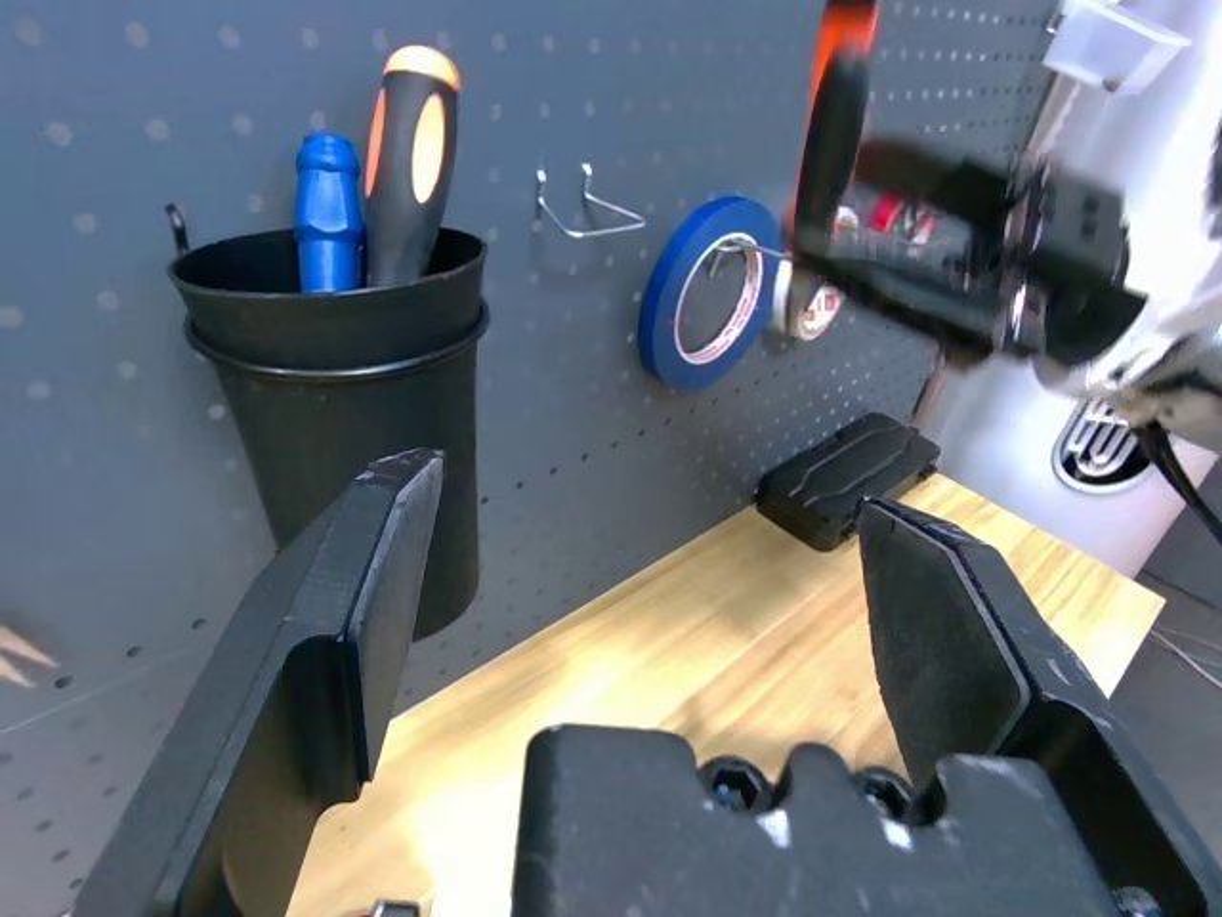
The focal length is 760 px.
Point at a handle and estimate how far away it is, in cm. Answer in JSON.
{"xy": [413, 132], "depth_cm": 22.0}
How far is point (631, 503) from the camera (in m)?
0.494
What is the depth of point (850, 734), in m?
0.460
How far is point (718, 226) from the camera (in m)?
0.415
